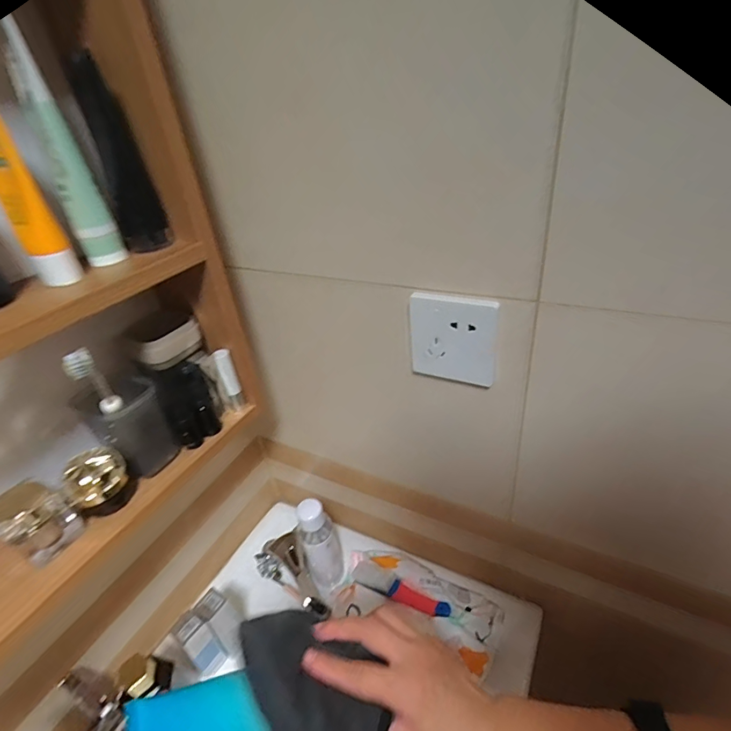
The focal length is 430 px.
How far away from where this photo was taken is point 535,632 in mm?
553

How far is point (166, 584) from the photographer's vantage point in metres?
0.656

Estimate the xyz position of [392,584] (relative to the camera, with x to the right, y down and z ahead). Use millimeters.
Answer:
(39, 313, 610)

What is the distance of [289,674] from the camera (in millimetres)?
308

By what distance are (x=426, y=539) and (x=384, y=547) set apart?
0.267 feet

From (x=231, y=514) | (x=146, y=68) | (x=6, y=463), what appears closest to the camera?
(x=146, y=68)

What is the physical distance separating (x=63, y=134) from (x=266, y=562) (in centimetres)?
61.9

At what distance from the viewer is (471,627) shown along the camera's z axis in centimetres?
54.6

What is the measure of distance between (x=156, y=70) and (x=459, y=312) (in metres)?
0.315

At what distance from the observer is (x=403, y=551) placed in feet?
2.248

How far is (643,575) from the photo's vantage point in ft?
1.570

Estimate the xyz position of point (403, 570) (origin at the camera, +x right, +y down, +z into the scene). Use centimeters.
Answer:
(5.5, 29.8, 62.0)

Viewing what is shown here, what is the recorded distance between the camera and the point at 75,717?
18.83 inches

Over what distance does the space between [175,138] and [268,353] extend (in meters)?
0.296

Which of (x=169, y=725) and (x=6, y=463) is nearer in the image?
(x=169, y=725)

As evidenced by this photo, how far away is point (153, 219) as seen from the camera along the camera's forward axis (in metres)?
0.395

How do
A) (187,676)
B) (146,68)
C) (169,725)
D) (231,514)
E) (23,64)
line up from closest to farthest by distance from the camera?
(169,725) → (23,64) → (146,68) → (187,676) → (231,514)

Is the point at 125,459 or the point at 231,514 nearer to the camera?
the point at 125,459

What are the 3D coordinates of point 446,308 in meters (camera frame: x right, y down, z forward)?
(0.076, -0.053, 0.397)

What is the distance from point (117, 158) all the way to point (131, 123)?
3.1 centimetres

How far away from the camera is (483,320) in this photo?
0.390 meters

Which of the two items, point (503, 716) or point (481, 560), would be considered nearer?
point (503, 716)

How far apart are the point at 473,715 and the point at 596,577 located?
288 mm
